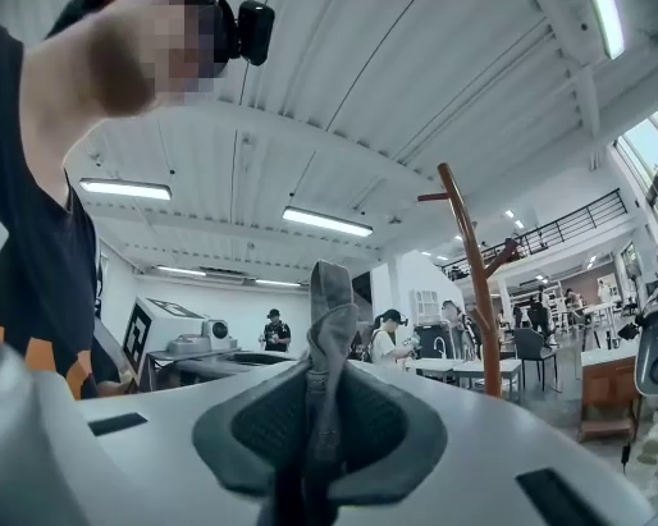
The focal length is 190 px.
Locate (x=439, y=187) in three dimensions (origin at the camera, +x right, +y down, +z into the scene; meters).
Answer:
(1.355, -0.927, 2.096)

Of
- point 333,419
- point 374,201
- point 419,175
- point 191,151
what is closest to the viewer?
point 333,419

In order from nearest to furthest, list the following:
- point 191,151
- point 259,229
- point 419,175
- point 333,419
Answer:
point 333,419 → point 191,151 → point 419,175 → point 259,229

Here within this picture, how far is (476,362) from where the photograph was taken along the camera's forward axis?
1.91 metres

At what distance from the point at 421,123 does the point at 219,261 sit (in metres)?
4.26

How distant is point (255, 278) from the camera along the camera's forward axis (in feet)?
13.40

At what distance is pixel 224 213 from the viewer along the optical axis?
8.292ft

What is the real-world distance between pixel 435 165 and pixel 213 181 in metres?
2.49

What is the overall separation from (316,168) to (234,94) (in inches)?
40.67

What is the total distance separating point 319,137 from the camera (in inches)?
58.14

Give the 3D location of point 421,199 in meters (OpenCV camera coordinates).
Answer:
(0.268, -0.185, 0.513)

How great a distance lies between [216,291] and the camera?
13.200ft

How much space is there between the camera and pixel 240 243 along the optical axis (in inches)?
133.62

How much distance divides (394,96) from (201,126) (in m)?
1.60

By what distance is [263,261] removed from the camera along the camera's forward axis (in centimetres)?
420.8

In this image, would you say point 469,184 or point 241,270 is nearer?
point 469,184

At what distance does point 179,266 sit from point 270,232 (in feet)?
8.20

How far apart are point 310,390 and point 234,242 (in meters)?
3.69

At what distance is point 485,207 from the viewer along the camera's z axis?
212.7 centimetres

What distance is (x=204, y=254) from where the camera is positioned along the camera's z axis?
12.219ft

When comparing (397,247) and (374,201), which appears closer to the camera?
(374,201)

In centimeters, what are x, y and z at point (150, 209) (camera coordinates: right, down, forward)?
(-264.9, -80.5, 220.8)

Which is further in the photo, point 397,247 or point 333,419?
point 397,247
